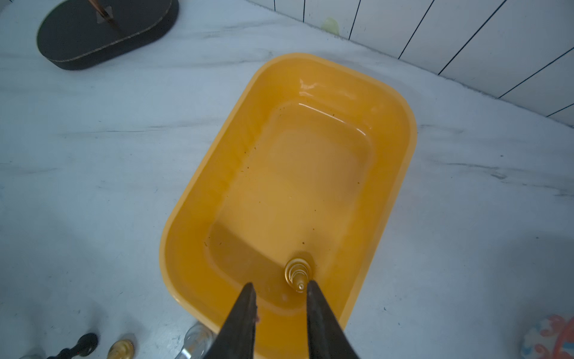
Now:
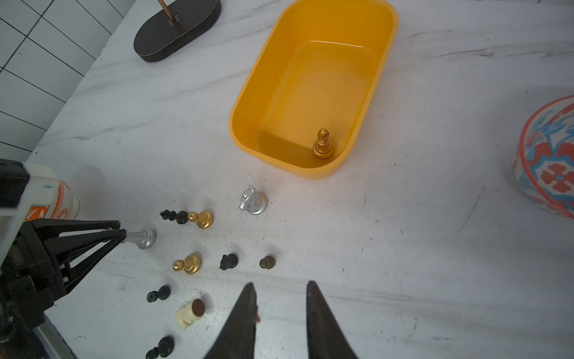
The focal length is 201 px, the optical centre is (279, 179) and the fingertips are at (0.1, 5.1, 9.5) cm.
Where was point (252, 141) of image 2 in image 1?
[201, 240]
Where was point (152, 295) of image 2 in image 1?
out of view
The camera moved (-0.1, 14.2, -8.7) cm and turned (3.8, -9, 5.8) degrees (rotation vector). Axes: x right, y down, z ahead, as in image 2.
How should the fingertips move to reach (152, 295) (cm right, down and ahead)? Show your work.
Match in image 1: out of view, so can't triangulate
Depth by eye ~ 27.0 cm
Right of the camera ~ -17.0 cm
Down from the camera ~ 14.5 cm
From the fingertips = (right, down, depth) - fingertips = (-17.0, 14.5, 27.0) - (0.1, 5.1, 9.5) = (-17.1, 9.4, 17.5) cm
Between the fingers? no
